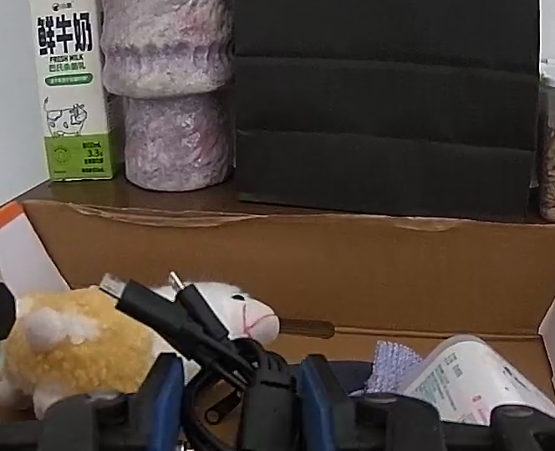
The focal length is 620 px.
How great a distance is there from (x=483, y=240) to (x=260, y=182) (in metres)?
0.26

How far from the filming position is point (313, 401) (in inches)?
4.42

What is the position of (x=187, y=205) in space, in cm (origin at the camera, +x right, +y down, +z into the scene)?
(-8.0, -1.8, 55.2)

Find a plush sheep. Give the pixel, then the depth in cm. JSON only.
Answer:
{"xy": [107, 335], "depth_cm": 22.8}

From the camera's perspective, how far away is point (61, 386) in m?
0.22

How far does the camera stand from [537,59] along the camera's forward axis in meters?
0.43

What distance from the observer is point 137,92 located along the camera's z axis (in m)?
0.53

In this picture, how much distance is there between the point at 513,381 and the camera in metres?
0.18

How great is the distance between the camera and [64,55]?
0.57m

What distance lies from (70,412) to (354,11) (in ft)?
1.46

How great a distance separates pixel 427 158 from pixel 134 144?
0.900 feet

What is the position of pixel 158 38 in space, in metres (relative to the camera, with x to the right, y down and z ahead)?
(-0.101, -0.160, 0.511)

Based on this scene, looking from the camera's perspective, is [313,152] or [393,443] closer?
[393,443]

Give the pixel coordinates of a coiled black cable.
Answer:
(241, 369)

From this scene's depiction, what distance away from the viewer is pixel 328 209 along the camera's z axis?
535 millimetres

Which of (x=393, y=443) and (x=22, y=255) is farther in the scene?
(x=22, y=255)

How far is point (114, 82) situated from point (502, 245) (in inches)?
14.99

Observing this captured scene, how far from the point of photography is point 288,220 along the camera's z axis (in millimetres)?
326

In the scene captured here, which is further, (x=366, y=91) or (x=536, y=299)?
(x=366, y=91)
